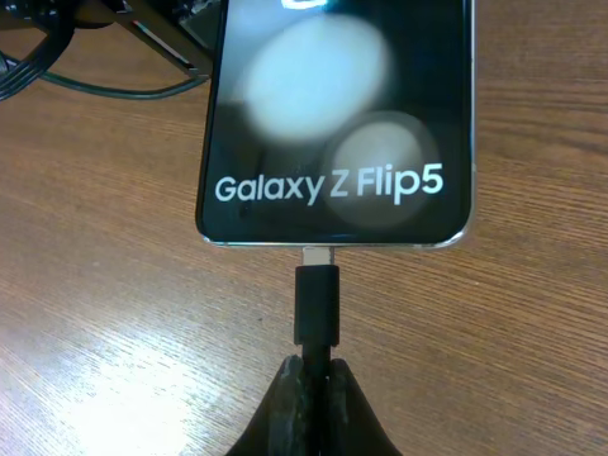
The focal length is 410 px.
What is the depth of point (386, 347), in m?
0.21
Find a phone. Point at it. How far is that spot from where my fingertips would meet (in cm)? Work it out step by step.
Where the fingertips would meet: pixel (321, 377), depth ≈ 9.5 cm
Phone: pixel (338, 160), depth ≈ 10.1 cm
Ahead = object depth - fingertip depth = 10.1 - 9.5 = 0.6 cm
Right of the fingertips ≈ 0.4 cm
Down from the fingertips ≈ -5.1 cm
Straight-line distance = sqrt(ahead^2 + right^2 + down^2) = sqrt(0.6^2 + 0.4^2 + (-5.1)^2) = 5.2 cm
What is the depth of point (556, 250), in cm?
19.0
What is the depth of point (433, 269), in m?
0.21
